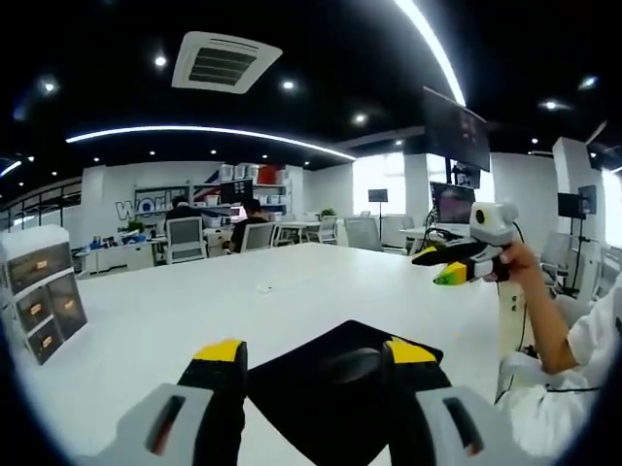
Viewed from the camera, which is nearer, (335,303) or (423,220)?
(335,303)

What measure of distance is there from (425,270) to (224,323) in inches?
27.92

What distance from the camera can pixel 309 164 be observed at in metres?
6.07

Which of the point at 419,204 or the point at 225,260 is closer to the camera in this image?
the point at 225,260

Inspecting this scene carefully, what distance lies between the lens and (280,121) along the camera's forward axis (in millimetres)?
3497

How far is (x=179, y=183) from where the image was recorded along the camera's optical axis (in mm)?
4009

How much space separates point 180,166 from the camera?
406.0 centimetres

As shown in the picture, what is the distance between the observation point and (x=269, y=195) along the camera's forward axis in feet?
18.20

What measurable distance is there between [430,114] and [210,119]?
3.77 m

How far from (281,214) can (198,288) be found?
5377mm

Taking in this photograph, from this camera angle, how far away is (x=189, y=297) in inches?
19.11

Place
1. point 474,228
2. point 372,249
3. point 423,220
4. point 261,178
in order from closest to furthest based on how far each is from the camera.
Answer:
point 474,228 < point 372,249 < point 423,220 < point 261,178

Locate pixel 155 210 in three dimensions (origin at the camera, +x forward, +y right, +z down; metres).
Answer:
(3.705, -3.789, -0.846)

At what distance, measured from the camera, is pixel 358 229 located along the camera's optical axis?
6.850 ft

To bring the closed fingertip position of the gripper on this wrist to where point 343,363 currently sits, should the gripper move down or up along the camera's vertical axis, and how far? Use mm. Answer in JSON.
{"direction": "down", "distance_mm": 117}

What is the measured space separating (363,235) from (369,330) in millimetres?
1817

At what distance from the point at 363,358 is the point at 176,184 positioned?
5267mm

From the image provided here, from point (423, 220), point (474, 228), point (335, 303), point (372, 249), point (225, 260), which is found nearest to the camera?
point (474, 228)

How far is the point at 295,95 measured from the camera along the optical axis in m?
2.58

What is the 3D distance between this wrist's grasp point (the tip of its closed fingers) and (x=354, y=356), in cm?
17.6

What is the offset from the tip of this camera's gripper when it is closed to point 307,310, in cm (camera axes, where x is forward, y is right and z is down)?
(32.6, -1.4, 9.6)

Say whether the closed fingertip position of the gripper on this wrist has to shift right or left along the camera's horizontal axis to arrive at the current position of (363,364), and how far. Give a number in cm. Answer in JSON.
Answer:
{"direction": "right", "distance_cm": 6.8}

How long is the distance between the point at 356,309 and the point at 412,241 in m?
2.23

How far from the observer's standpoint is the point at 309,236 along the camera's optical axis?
4.14 meters

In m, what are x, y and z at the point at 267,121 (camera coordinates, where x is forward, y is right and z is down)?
(3.436, -0.932, -2.454)

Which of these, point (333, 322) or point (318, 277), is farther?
point (318, 277)

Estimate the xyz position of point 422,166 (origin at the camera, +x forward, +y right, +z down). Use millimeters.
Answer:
(4382, 2714, -2007)
